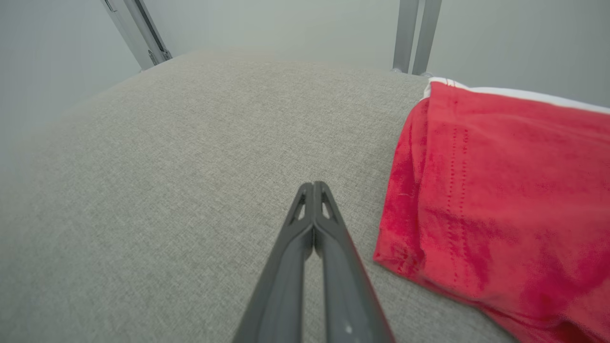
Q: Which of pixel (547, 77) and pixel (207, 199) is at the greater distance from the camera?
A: pixel (547, 77)
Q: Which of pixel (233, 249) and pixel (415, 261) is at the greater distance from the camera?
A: pixel (233, 249)
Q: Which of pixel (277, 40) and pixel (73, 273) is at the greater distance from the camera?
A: pixel (277, 40)
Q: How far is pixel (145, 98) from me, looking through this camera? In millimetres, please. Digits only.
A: 323
